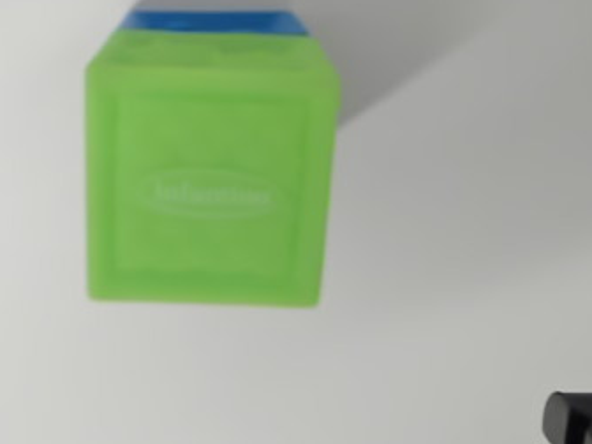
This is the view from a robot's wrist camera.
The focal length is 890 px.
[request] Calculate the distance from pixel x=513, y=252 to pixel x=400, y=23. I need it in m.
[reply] 0.090 metres
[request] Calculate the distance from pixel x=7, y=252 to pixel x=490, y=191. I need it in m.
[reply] 0.167 metres
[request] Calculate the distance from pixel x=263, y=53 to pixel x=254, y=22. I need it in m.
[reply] 0.058 metres
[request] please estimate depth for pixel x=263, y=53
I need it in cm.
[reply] 21.0 centimetres
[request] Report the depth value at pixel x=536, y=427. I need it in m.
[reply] 0.344 metres
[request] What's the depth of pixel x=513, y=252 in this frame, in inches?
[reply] 12.6 inches
